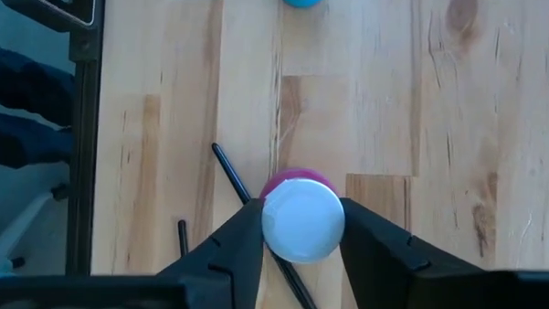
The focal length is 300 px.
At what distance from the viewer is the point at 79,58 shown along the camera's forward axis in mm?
220

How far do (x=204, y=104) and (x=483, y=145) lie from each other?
0.594 feet

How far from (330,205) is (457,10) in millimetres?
167

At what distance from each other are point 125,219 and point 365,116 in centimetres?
18.5

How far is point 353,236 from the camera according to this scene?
8.5 centimetres

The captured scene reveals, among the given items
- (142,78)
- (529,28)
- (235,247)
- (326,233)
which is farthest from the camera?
(142,78)

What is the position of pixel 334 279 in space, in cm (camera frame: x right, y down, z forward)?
(3.9, 8.0, 18.8)

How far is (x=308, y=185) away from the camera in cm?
9.5

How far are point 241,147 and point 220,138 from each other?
17 millimetres

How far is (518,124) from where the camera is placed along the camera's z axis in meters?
0.172

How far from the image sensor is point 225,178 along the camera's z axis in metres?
0.203

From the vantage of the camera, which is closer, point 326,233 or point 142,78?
point 326,233

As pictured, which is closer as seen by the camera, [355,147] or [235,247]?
[235,247]

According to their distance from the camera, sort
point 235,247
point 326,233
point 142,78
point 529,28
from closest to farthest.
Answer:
1. point 235,247
2. point 326,233
3. point 529,28
4. point 142,78

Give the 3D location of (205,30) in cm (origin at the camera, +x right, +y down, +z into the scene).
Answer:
(-4.9, -8.8, 21.0)

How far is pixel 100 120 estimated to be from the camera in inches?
8.78

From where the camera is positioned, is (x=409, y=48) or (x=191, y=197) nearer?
(x=409, y=48)

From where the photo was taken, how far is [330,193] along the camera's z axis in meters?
0.094

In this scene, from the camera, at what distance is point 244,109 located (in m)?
0.203

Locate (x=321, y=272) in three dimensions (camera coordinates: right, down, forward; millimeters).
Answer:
(30, 77, 189)

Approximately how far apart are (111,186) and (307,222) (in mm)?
182

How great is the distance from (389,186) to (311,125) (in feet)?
0.205

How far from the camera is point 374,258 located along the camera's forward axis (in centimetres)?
7.2
